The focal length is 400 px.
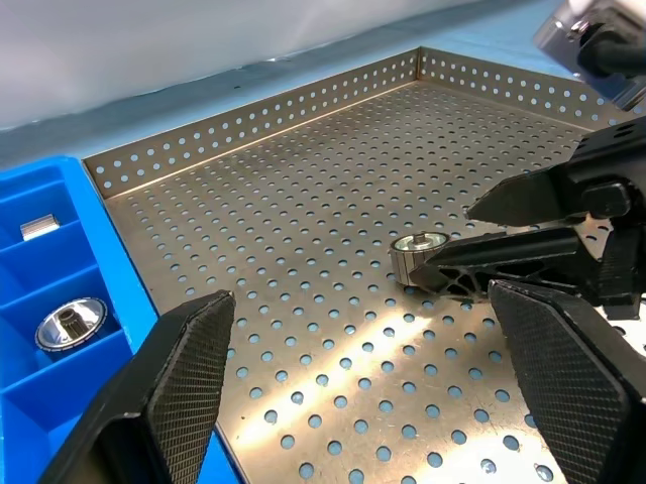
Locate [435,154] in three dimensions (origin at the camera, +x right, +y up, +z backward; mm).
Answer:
(110, 89, -402)

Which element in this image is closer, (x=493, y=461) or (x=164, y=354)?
(x=164, y=354)

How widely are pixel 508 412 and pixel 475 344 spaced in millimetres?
42

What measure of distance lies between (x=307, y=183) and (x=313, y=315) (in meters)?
0.161

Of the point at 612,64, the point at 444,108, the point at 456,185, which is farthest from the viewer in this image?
the point at 444,108

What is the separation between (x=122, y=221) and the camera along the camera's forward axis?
1.199 ft

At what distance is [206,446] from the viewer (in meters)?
0.079

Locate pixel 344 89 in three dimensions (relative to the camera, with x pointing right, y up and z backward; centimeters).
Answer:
(2.4, 19.7, -50.9)

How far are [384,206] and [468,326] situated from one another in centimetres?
13.6

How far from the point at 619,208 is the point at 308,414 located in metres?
0.174

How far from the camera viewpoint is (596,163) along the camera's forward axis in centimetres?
16.9

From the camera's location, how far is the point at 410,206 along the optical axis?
0.344 meters

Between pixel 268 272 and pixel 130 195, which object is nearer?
pixel 268 272

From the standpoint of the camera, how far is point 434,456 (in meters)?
0.193

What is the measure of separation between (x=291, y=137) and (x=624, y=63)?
1.166 feet

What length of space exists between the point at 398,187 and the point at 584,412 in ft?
1.018

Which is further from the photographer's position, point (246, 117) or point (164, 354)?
point (246, 117)

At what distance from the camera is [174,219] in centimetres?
36.0

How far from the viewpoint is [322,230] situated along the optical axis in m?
0.329

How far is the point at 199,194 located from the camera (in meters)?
0.389

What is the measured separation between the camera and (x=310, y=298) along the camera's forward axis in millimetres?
274

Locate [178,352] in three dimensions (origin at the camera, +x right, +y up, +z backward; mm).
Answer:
(-26, -19, -71)

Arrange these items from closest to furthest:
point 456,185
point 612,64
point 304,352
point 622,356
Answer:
point 622,356 → point 612,64 → point 304,352 → point 456,185
